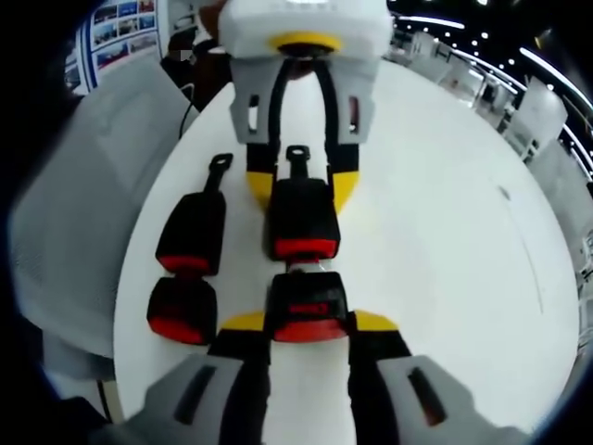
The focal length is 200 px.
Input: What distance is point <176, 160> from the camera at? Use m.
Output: 0.226 meters
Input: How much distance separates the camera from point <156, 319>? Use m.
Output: 0.095 meters
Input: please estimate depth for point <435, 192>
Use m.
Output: 0.213 meters
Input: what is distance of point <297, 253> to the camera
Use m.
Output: 0.142 meters
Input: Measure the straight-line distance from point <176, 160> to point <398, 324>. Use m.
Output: 0.326 meters
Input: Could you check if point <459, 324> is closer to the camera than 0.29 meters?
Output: yes
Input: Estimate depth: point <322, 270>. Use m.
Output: 0.145 meters
